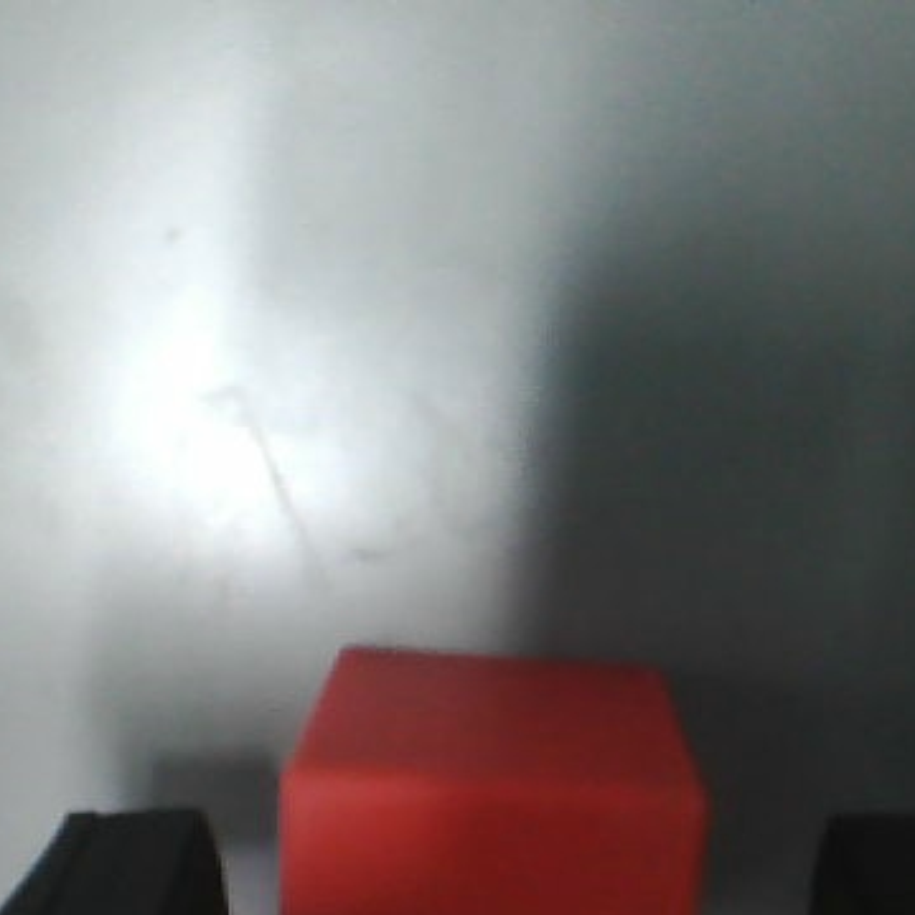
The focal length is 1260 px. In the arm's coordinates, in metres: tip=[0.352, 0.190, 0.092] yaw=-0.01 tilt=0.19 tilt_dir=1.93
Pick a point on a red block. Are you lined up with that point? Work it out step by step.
Red block: pixel (494, 819)
Where the gripper would land: (500, 882)
Offset right in the image ≈ 0.000 m
Offset up in the image ≈ 0.013 m
Image right, in the arm's axes = (cos(yaw), sin(yaw)) = (cos(-0.01), sin(-0.01)) = (1.000, -0.010)
Image up, in the arm's axes = (-sin(yaw), cos(yaw)) = (0.010, 1.000)
Move = offset right × image right + offset up × image up = 0.000 × (1.000, -0.010) + 0.013 × (0.010, 1.000) = (0.000, 0.013) m
New position = tip + move = (0.352, 0.190) + (0.000, 0.013) = (0.352, 0.203) m
Length of the move = √(0.000² + 0.013²) = 0.013 m
Lined up (within 0.02 m)? 0.013 < 0.02, so yes
